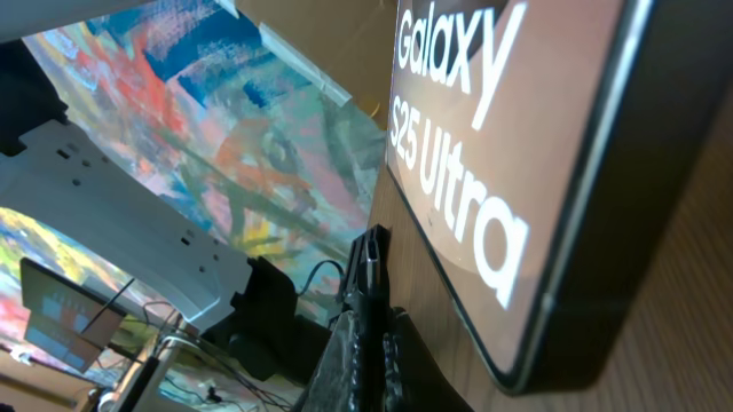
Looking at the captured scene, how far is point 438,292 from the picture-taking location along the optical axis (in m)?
0.38

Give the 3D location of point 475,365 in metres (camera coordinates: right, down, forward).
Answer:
(0.089, 0.128, 0.293)

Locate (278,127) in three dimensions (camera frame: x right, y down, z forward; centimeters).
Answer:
(-21.0, -19.1, 92.7)

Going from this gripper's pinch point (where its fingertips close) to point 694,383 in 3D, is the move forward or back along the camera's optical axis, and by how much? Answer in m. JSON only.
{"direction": "forward", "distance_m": 0.089}

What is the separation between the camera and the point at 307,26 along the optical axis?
0.73 m

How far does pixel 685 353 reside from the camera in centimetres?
19.3

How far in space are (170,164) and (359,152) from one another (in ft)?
1.88

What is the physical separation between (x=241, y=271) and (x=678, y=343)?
32.3 cm

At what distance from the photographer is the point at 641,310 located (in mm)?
221

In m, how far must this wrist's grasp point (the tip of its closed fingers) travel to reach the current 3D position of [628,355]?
0.20

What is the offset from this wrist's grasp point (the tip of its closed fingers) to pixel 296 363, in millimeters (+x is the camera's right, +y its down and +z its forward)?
(-67, 124, 274)

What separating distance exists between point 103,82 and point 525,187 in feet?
3.78

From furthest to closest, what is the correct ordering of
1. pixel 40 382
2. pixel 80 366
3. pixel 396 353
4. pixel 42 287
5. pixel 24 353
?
pixel 40 382 > pixel 24 353 > pixel 80 366 > pixel 42 287 > pixel 396 353

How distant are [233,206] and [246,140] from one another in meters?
0.28

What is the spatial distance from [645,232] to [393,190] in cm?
58.9

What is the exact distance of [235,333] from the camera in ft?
1.09

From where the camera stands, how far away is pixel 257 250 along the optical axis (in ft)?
4.29

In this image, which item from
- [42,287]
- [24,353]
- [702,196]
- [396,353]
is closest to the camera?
[396,353]

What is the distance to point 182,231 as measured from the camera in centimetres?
31.9

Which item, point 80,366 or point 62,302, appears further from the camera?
point 80,366

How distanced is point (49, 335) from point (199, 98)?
69.93 inches

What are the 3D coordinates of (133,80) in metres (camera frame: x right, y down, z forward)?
(-0.564, -0.304, 0.905)

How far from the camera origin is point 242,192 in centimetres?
111.5

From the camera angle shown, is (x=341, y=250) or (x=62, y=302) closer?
(x=341, y=250)

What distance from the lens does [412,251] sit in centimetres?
46.2

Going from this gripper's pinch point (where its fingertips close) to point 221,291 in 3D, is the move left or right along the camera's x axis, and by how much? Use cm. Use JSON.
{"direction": "left", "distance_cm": 12.4}

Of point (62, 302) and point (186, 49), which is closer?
point (186, 49)
